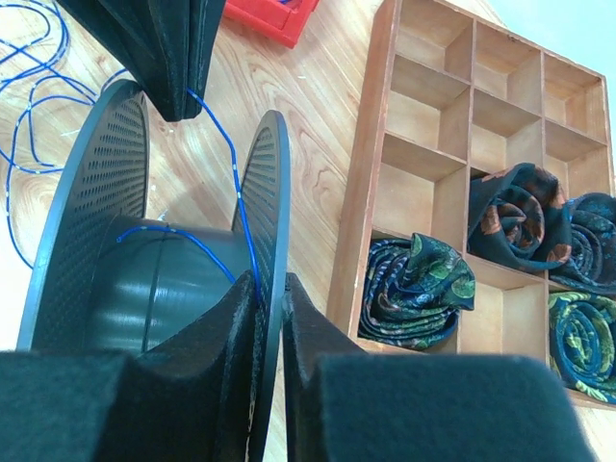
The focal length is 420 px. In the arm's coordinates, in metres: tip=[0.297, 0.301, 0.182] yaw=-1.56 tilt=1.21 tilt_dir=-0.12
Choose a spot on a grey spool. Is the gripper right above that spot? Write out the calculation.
Grey spool: at (116, 293)
Spot straight below the gripper: (205, 325)
Gap right in the image ≈ -0.054 m
Gap up in the image ≈ -0.001 m
Image right, in the arm's axes = (cos(yaw), sin(yaw)) = (cos(-1.56), sin(-1.56)) = (0.011, -1.000)
Image up, in the arm's axes = (-sin(yaw), cos(yaw)) = (1.000, 0.011)
Move = gap right × image right + gap up × image up = -0.054 × (0.011, -1.000) + (-0.001) × (1.000, 0.011) = (-0.002, 0.054) m
New position = tip + move = (0.297, 0.301) + (-0.002, 0.054) = (0.295, 0.355) m
Distance to move = √((-0.002)² + 0.054²) = 0.054 m
Lined up (within 0.02 m)? 0.054 ≥ 0.02, so no
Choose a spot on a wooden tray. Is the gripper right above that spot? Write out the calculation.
Wooden tray: at (479, 105)
Spot straight below the gripper: (205, 325)
Gap right in the image ≈ 0.247 m
Gap up in the image ≈ 0.215 m
Image right, in the arm's axes = (cos(yaw), sin(yaw)) = (cos(-1.56), sin(-1.56)) = (0.011, -1.000)
Image up, in the arm's axes = (-sin(yaw), cos(yaw)) = (1.000, 0.011)
Move = gap right × image right + gap up × image up = 0.247 × (0.011, -1.000) + 0.215 × (1.000, 0.011) = (0.218, -0.245) m
New position = tip + move = (0.297, 0.301) + (0.218, -0.245) = (0.515, 0.056) m
Distance to move = √(0.218² + (-0.245)²) = 0.328 m
Lined up (within 0.02 m)? 0.328 ≥ 0.02, so no
